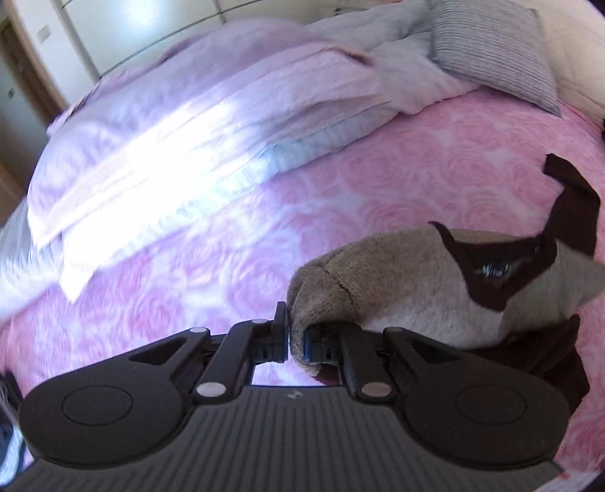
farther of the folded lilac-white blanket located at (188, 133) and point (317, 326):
folded lilac-white blanket located at (188, 133)
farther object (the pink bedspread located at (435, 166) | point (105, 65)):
point (105, 65)
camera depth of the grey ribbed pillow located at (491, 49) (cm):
41.9
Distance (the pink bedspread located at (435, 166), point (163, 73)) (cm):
48.5
